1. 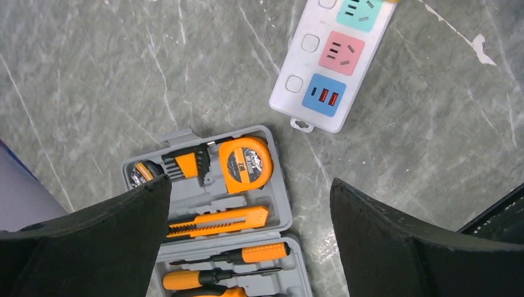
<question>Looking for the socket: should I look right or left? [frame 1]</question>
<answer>right</answer>
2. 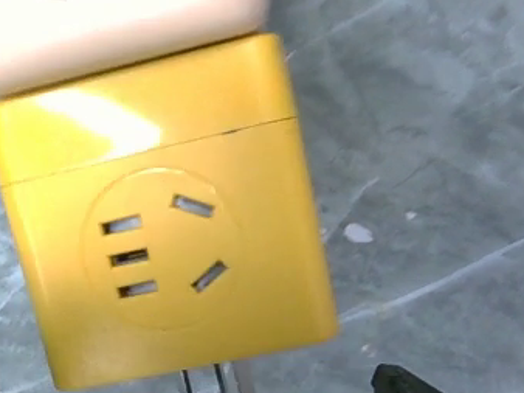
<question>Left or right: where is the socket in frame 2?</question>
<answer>left</answer>
